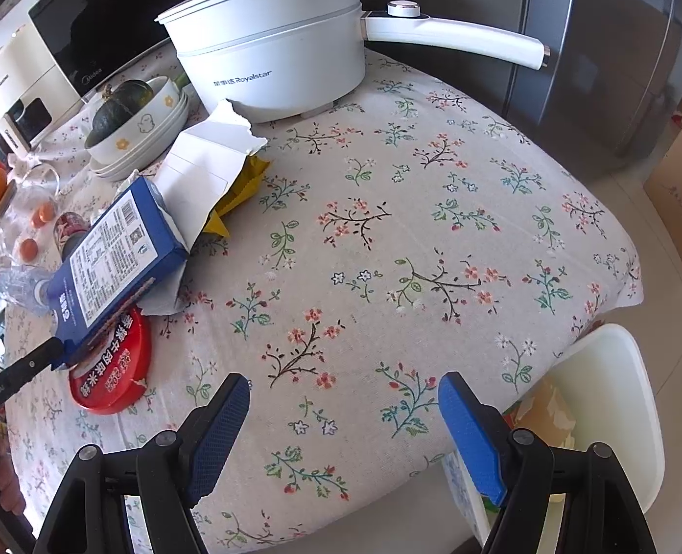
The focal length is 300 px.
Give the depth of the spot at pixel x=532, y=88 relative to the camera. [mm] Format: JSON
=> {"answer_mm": 296}
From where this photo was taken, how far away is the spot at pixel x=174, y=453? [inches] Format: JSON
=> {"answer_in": 2.5}
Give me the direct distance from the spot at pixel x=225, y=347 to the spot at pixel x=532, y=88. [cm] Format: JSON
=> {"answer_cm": 47.9}
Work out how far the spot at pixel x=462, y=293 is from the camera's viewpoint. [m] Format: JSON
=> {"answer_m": 0.192}
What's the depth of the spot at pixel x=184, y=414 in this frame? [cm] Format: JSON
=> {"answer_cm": 18.0}
